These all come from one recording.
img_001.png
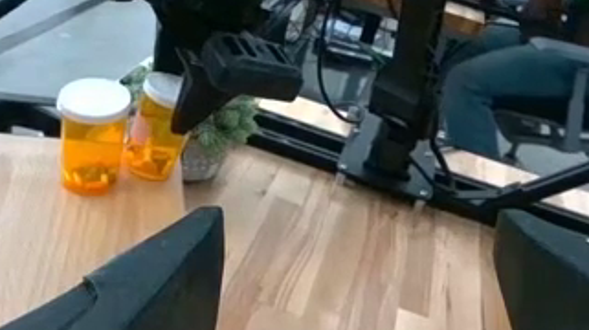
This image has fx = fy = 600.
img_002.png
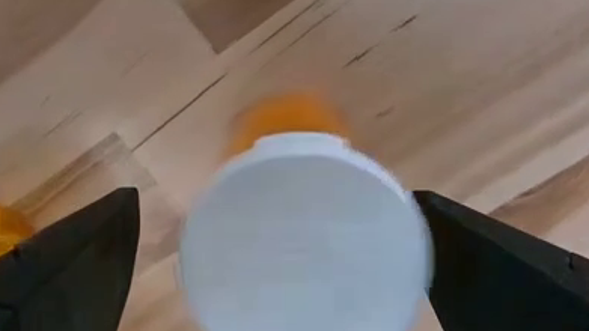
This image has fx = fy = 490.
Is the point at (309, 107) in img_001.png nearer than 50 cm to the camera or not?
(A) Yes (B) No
(B) No

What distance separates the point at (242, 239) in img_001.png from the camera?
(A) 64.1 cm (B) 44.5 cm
(A) 64.1 cm

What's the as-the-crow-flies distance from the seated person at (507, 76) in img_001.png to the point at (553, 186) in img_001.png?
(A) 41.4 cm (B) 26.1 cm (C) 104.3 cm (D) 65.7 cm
(C) 104.3 cm

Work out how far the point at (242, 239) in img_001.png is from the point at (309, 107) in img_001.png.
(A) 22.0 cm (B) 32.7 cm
(B) 32.7 cm

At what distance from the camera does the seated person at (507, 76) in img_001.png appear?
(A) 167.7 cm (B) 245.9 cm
(A) 167.7 cm

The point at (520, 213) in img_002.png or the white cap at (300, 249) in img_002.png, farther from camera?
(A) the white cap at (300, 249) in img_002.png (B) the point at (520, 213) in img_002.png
(B) the point at (520, 213) in img_002.png

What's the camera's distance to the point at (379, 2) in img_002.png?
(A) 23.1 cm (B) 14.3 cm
(B) 14.3 cm

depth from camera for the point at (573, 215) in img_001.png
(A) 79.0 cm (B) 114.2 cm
(A) 79.0 cm

